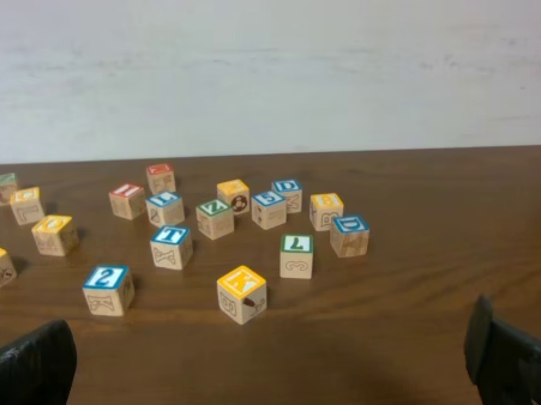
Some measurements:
Input: hand right of the plain-sided cube at 109,289?
Output: Yes.
Input: The plain yellow-faced cube at 242,283 is where the plain-sided cube at 109,289 has to end up. Which way does it move, left or right?
Output: Right.
Input: fingertips short of the plain-sided cube at 109,289 after moving the gripper 7.7 cm forward?
Output: Yes.
